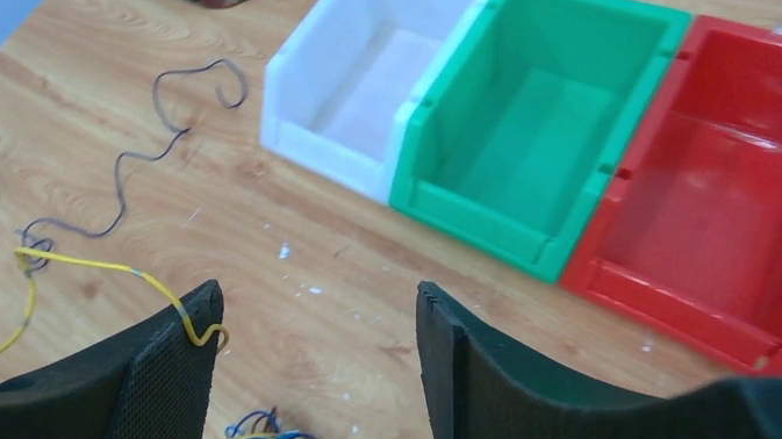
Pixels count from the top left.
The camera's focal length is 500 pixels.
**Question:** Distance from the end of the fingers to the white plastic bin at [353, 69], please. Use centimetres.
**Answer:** approx 34.0 centimetres

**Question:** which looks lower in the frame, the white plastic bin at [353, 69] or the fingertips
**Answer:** The fingertips are lower in the frame.

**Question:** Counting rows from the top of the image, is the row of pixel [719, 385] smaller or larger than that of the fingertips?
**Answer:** The row number is larger for pixel [719, 385].

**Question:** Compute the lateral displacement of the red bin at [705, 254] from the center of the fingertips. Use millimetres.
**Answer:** About 239 millimetres right, I think.

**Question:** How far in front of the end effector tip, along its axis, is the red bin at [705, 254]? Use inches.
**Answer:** Around 4.4 inches to go.

